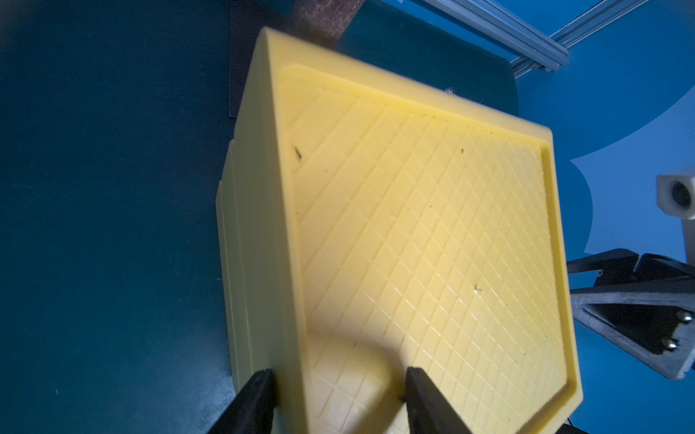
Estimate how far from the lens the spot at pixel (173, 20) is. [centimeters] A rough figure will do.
Roughly 25 cm.
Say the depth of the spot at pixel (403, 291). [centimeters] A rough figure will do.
It's 9 cm away.
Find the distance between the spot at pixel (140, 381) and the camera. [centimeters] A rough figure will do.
22 cm, roughly.
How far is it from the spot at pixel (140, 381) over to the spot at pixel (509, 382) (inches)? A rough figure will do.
About 12 in apart.
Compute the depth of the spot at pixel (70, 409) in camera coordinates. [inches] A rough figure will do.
Its depth is about 8 in.
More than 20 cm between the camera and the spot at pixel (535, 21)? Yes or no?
yes
